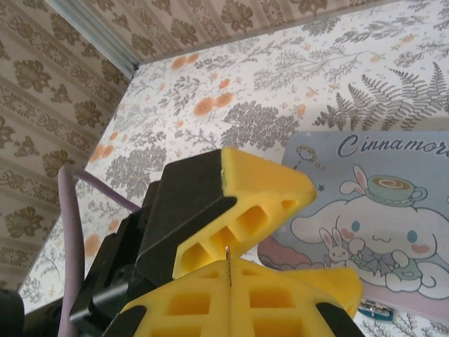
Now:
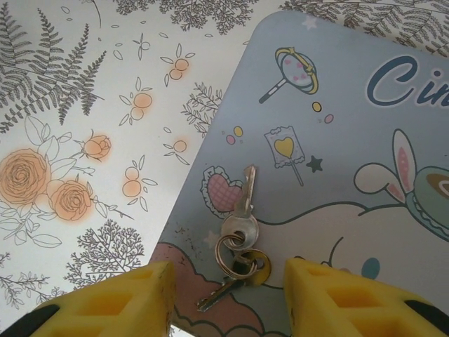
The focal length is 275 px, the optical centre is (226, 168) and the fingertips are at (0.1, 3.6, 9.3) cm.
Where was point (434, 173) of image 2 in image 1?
[375, 178]
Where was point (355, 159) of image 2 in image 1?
[338, 181]
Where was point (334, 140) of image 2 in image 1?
[327, 176]
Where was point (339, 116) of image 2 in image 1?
[327, 166]
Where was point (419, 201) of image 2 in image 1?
[371, 191]
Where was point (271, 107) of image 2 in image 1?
[298, 170]
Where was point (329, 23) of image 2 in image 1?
[316, 131]
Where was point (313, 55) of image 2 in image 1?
[312, 145]
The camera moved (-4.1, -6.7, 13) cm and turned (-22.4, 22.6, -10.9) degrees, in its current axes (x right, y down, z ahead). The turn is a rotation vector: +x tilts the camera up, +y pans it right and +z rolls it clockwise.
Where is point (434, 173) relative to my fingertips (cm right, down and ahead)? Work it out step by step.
Match in image 1: (375, 178)
Lens distortion: small
Without the rotation = (375, 178) rotated by (22.4, -22.6, 10.9) degrees = (263, 88)
Parallax in x = 263 - 434 = -171 px
Pixels from centre = 263 - 226 = 37 px
Depth = (focal length × move right - pixels from centre × move ahead) / parallax = (275 × (-4.1) - 37 × 13) / (-171) = (-1127.5 - 481) / (-171) = -1608.5 / (-171) = 9.4 cm
Right of the camera = (x - centre x) × depth / focal length = (434 - 226) × 9.4 / 275 = 7.1 cm
Down from the camera = (y - centre y) × depth / focal length = (173 - 168) × 9.4 / 275 = 0.2 cm
From the fingertips = (right, down, depth) - fingertips = (7.1, 0.2, 9.4) - (0.1, 3.6, 9.3) = (7.0, -3.4, 0.1) cm
If I closed now, would that point be between the fingertips? no
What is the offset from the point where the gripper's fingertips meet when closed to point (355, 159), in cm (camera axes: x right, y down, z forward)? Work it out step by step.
Match in image 1: (338, 181)
Lens distortion: small
Without the rotation = (338, 181) rotated by (22.4, -22.6, 10.9) degrees = (232, 83)
Parallax in x = 232 - 355 = -123 px
Pixels from centre = 232 - 226 = 6 px
Depth = (focal length × move right - pixels from centre × move ahead) / parallax = (275 × (-4.1) - 6 × 13) / (-123) = (-1127.5 - 78) / (-123) = -1205.5 / (-123) = 9.8 cm
Right of the camera = (x - centre x) × depth / focal length = (355 - 226) × 9.8 / 275 = 4.6 cm
Down from the camera = (y - centre y) × depth / focal length = (159 - 168) × 9.8 / 275 = -0.3 cm
From the fingertips = (right, down, depth) - fingertips = (4.6, -0.3, 9.8) - (0.1, 3.6, 9.3) = (4.5, -3.9, 0.5) cm
If I closed now, would that point be between the fingertips? no
